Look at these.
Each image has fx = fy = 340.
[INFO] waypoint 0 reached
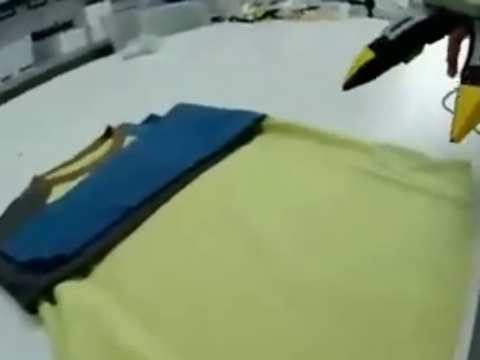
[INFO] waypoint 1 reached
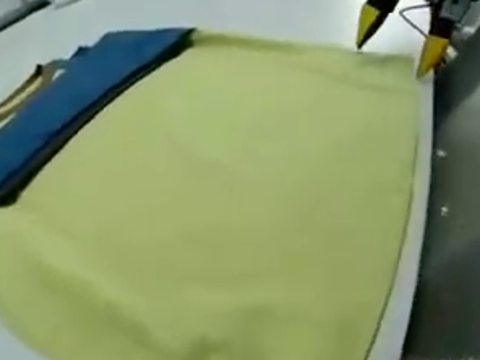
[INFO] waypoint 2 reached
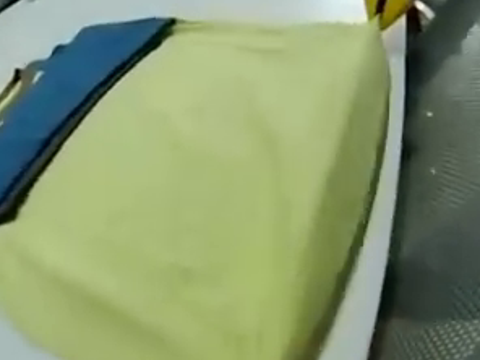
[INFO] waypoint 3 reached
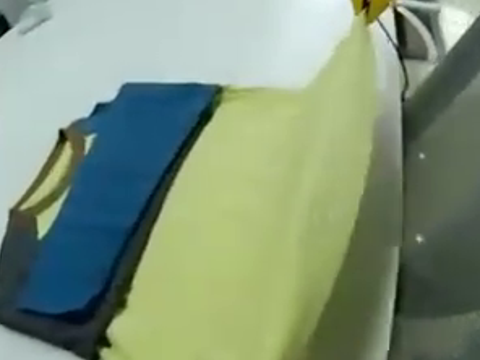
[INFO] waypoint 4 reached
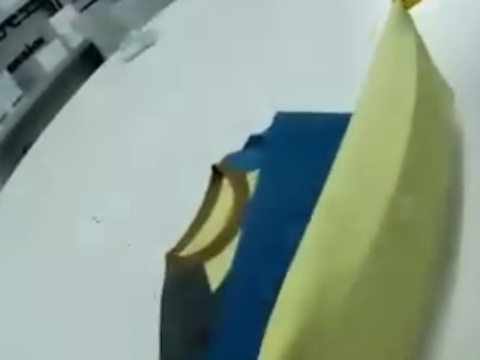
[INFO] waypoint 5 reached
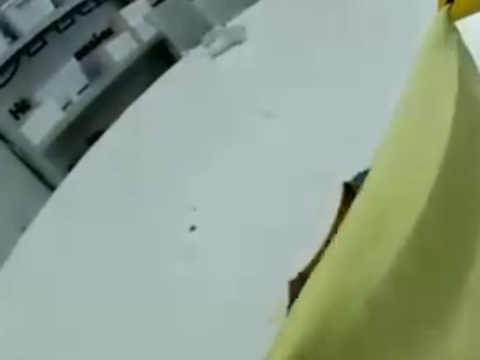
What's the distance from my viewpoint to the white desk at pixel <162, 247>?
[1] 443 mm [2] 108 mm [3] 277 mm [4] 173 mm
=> [1]
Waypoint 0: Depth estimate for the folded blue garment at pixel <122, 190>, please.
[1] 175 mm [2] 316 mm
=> [2]
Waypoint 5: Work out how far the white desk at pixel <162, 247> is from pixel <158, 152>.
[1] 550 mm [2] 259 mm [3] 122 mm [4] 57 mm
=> [2]
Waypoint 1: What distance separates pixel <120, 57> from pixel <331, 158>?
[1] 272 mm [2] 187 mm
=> [1]
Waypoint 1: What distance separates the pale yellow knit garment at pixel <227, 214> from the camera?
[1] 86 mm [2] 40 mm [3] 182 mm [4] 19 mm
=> [3]
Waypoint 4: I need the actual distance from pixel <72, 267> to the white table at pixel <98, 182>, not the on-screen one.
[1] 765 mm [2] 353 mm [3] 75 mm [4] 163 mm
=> [4]
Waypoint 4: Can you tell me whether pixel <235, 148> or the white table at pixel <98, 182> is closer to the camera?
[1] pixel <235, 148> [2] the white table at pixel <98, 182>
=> [1]
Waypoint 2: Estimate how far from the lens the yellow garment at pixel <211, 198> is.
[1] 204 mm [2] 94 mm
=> [1]
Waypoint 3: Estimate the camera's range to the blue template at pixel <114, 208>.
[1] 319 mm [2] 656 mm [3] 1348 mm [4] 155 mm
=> [1]
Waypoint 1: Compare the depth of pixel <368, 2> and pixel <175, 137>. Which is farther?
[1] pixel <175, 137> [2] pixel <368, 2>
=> [2]
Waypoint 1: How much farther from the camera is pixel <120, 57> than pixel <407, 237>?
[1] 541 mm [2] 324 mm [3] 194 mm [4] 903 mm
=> [3]
